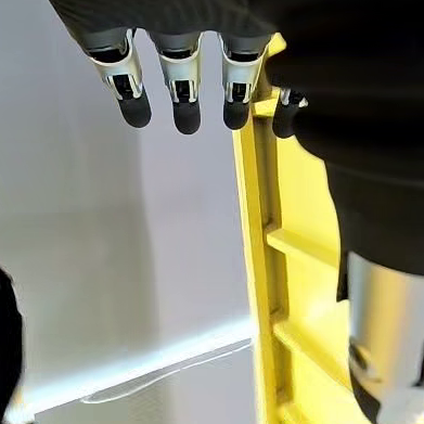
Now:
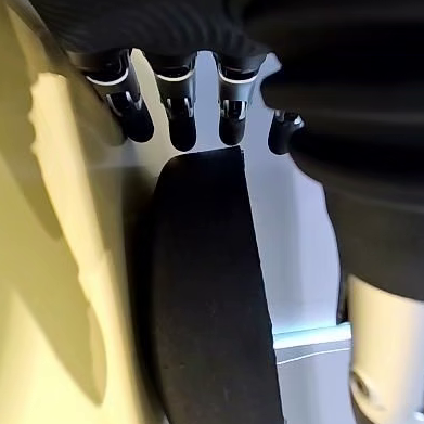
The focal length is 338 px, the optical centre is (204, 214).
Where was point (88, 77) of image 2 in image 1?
on the gripper
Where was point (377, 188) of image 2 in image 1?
on the gripper
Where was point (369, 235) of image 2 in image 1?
on the gripper
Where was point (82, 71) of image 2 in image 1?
on the gripper
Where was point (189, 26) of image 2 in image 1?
on the gripper
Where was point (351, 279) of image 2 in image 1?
on the gripper
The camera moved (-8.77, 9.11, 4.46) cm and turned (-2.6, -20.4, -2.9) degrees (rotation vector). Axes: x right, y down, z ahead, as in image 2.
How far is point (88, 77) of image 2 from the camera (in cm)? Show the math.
Same point in image 1: it moves with the camera, so can't triangulate
Depth: about 11.2 cm
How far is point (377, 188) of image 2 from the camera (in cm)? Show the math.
Same point in image 1: it moves with the camera, so can't triangulate
Depth: about 5.4 cm
